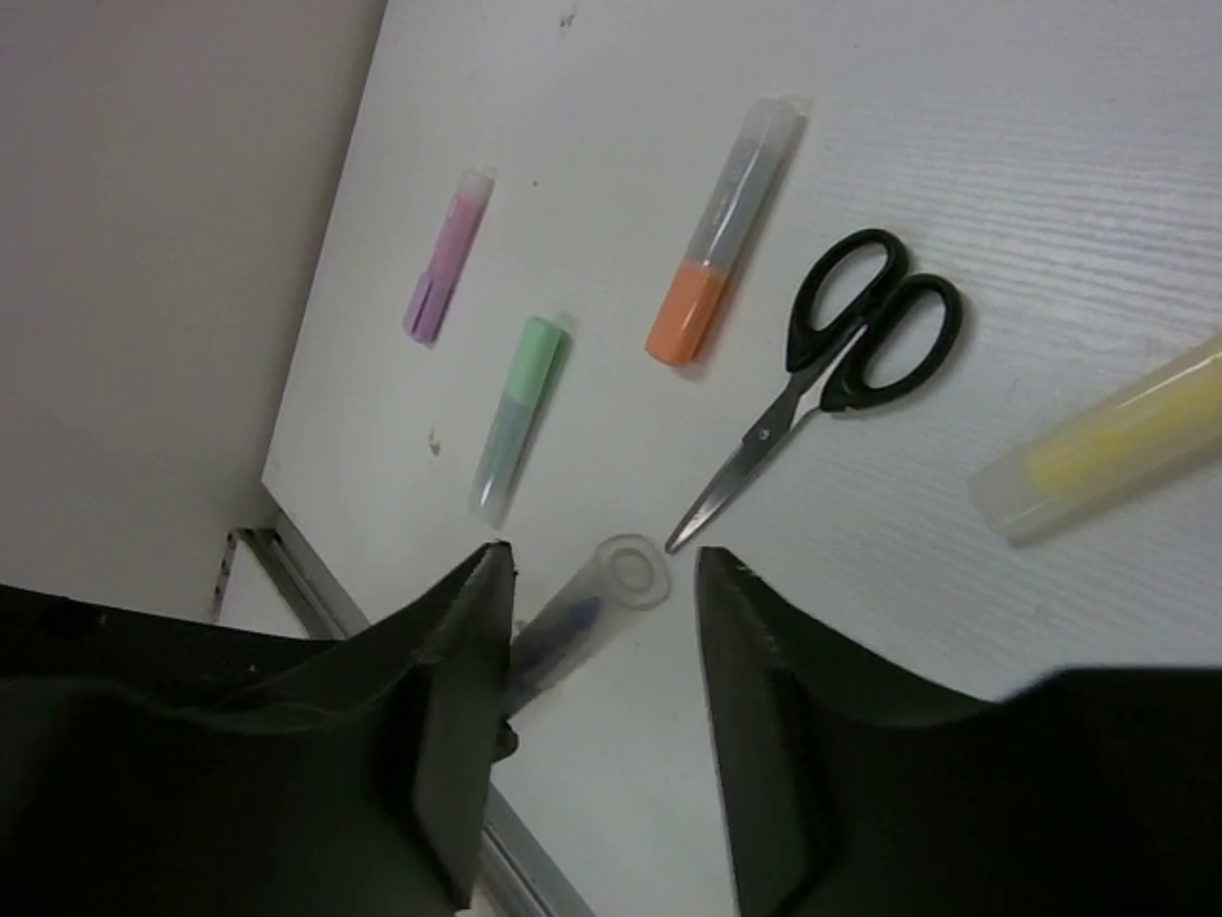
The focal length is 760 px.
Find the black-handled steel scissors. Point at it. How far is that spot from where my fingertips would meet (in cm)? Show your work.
Where the fingertips would meet: at (604, 560), depth ≈ 14.9 cm
Black-handled steel scissors: at (854, 335), depth ≈ 27.5 cm
Ahead = object depth − fingertip depth = 27.5 − 14.9 = 12.6 cm
Right of the fingertips ≈ 9.2 cm
Down from the fingertips ≈ -6.5 cm
Straight-line distance = √(ahead² + right² + down²) = √(12.6² + 9.2² + (-6.5)²) = 16.9 cm
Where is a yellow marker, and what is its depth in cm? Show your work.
Position in the image: (1165, 419)
Edge pixels: (1092, 410), (1135, 484)
Apparent size = √((1135 − 1092)² + (484 − 410)²) = 86 px
Real size ≈ 2.3 cm
Distance = focal length × real size ÷ apparent size = 760 × 2.3 ÷ 86 = 20.3 cm
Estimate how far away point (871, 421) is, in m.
0.273
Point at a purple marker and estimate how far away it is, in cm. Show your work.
Position in the image: (422, 323)
Edge pixels: (416, 338), (480, 170)
Apparent size = √((480 − 416)² + (338 − 170)²) = 180 px
Real size ≈ 11.6 cm
Distance = focal length × real size ÷ apparent size = 760 × 11.6 ÷ 180 = 49.0 cm
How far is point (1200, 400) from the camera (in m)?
0.192
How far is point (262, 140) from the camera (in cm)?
62.7
